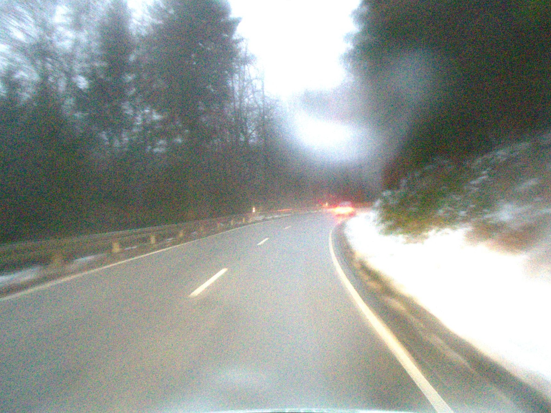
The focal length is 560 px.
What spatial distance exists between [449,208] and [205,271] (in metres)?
9.00

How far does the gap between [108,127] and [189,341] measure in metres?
24.9

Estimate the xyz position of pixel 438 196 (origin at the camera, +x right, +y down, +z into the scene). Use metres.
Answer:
(5.85, -0.36, 19.86)

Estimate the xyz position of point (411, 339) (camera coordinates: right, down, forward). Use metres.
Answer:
(1.66, 1.55, 6.78)

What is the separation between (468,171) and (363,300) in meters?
11.0

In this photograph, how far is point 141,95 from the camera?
25.4 meters

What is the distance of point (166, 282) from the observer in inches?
455

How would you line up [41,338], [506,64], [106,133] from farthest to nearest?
[106,133]
[506,64]
[41,338]

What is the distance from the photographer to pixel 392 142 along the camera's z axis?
129ft

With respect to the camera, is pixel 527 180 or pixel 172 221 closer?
pixel 527 180

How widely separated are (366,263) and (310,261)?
1922 mm

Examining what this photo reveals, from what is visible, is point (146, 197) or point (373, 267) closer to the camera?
point (373, 267)

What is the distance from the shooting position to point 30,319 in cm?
782

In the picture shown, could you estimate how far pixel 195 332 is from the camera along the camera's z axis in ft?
22.8

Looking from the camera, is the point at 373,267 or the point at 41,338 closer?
the point at 41,338

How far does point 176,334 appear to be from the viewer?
6.93 meters

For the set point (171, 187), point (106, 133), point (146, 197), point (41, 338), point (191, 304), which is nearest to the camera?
point (41, 338)

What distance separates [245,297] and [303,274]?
125 inches

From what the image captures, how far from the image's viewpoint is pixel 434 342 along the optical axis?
6645 mm

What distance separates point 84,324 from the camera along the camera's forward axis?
7.69 m

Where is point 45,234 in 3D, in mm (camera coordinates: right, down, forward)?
(-8888, 1044, 21643)

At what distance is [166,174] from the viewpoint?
33.5 m

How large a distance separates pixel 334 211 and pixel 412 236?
127ft
